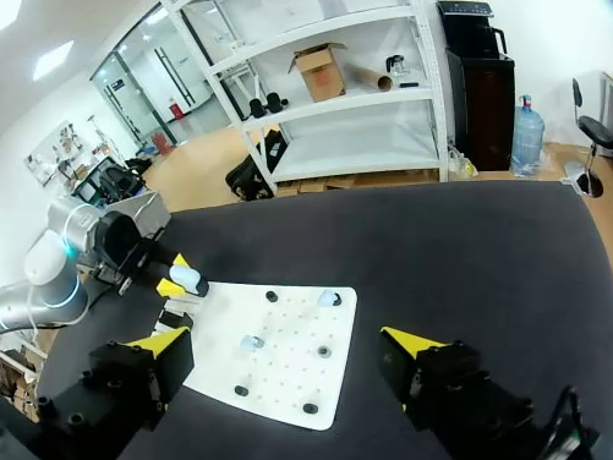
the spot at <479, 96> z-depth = 99.0 centimeters.
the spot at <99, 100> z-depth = 285.7 centimeters.
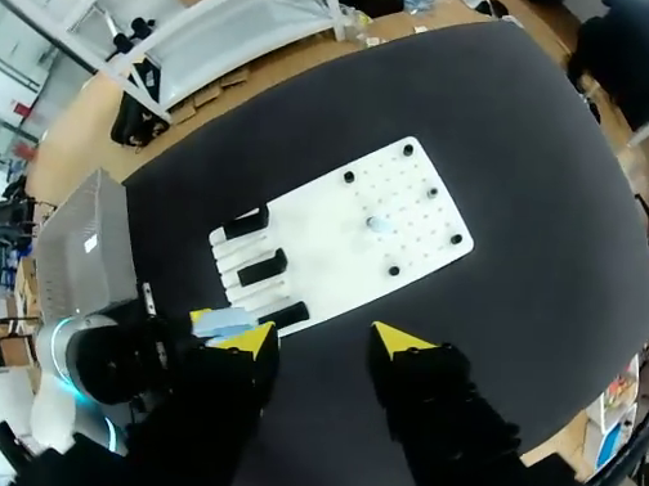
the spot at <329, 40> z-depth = 122.4 centimeters.
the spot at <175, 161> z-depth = 38.5 centimeters.
